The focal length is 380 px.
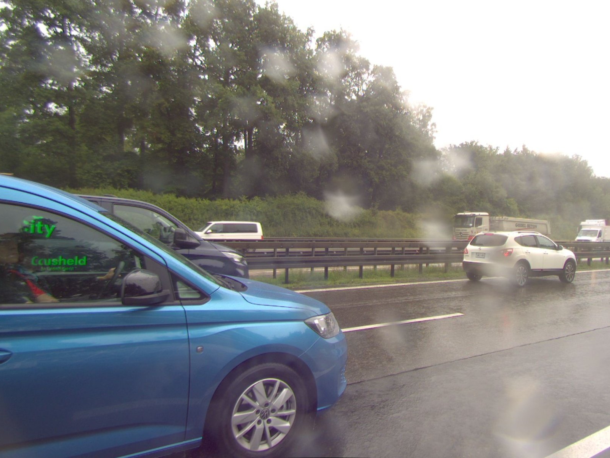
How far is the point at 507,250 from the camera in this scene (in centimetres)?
1040

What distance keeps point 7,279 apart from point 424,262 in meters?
14.0

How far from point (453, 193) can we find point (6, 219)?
2884 inches

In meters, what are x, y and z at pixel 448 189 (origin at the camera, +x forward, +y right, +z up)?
(71.48, 28.06, 7.37)

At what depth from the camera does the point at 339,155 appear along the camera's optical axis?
169 ft

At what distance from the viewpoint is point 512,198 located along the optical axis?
73531 millimetres

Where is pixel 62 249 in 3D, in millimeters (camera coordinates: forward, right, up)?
(2031, -1243, -103)

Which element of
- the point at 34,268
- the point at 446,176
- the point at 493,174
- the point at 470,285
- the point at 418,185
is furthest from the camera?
the point at 493,174

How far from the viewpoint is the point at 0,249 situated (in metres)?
1.93

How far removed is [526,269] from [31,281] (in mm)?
11861

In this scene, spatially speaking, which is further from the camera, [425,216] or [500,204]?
[500,204]

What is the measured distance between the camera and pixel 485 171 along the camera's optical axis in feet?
227

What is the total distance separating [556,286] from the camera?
1130 cm

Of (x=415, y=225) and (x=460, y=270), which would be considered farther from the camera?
(x=415, y=225)

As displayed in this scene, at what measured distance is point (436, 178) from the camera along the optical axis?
70.9m

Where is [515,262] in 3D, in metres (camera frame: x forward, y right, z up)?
(10.35, 6.05, -0.92)

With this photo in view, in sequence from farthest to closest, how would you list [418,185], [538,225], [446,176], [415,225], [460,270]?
[446,176], [418,185], [415,225], [538,225], [460,270]

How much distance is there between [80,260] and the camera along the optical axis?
2.06m

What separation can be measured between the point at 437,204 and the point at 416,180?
930 cm

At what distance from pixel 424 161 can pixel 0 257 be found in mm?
74078

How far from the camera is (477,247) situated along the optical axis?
10691mm

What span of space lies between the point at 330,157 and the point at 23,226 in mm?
45513
